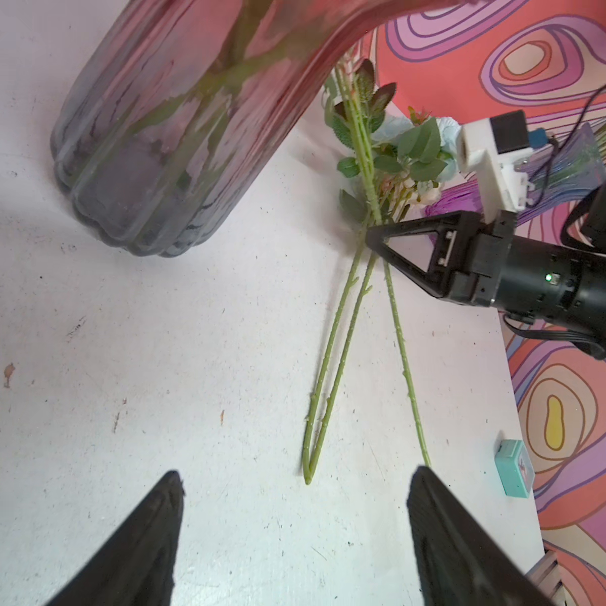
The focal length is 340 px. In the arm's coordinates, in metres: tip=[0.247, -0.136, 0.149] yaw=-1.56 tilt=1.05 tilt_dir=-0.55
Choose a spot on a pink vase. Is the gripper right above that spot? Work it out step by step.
Pink vase: pixel (201, 79)
Where the gripper would land: (119, 465)
Error right in the image ≈ -0.034 m (measured in the arm's xy plane; from this camera angle, the point appears right of the landing spot)
Error up in the image ≈ 0.132 m
Image right, in the arm's axes = (cos(yaw), sin(yaw)) = (cos(-1.56), sin(-1.56)) = (0.011, -1.000)
Image up, in the arm's axes = (-sin(yaw), cos(yaw)) = (1.000, 0.011)
Move = error right × image right + error up × image up = -0.034 × (0.011, -1.000) + 0.132 × (1.000, 0.011) = (0.132, 0.035) m
New position = tip + move = (0.247, -0.136) + (0.132, 0.035) = (0.379, -0.101) m
Length of the move = √(0.132² + 0.035²) = 0.137 m
Lined up (within 0.02 m)? 0.137 ≥ 0.02, so no
